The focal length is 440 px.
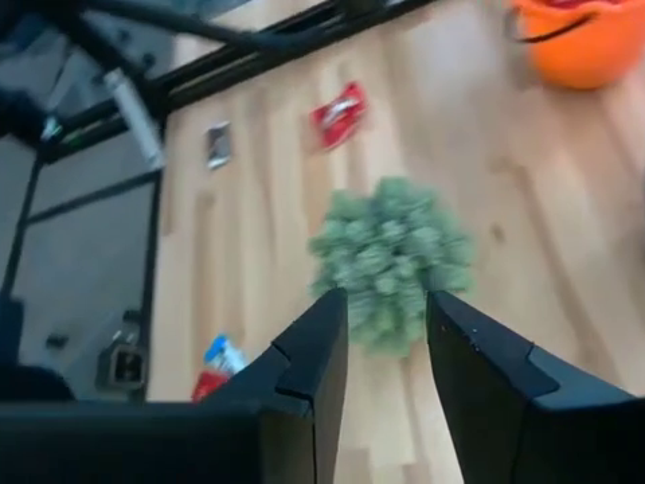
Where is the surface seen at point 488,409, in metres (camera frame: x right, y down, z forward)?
(0.028, 0.028, 0.071)

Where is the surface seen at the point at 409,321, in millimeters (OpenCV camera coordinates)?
(69, 63, 340)

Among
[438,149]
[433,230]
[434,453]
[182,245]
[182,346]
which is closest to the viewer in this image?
[433,230]

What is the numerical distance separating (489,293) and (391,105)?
27.9cm

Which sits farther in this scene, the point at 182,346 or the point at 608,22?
the point at 182,346

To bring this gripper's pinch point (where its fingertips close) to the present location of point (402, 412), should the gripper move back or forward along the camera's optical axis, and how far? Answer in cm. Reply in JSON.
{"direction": "forward", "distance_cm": 30.6}

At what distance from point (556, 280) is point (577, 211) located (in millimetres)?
74

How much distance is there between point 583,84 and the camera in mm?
439

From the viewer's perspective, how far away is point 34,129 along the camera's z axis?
794 millimetres

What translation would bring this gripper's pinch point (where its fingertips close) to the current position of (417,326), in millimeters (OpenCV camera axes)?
(56, 48, 234)

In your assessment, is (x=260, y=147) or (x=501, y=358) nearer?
(x=501, y=358)

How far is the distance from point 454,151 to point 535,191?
0.342 ft

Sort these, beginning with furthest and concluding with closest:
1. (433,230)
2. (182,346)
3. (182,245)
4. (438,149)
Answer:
(182,245)
(182,346)
(438,149)
(433,230)

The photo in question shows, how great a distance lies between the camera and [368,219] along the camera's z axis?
36.7 cm

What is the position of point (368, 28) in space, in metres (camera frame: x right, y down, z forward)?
(0.069, -0.313, 0.636)

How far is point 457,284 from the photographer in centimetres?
33.5

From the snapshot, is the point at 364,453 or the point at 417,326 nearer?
the point at 417,326

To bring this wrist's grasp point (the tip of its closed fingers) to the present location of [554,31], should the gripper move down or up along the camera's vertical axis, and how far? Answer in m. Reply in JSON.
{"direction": "up", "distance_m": 0.202}

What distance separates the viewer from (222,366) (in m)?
0.51

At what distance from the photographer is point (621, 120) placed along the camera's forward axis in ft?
1.40

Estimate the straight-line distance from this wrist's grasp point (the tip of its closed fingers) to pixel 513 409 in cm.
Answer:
4.7

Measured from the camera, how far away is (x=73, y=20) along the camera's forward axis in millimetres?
611

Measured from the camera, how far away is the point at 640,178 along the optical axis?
0.40 metres

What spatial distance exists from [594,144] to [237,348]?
1.480 ft

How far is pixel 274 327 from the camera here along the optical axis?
1.671 ft

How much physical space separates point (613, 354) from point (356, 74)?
1.521 feet

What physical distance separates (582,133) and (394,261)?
0.27 metres
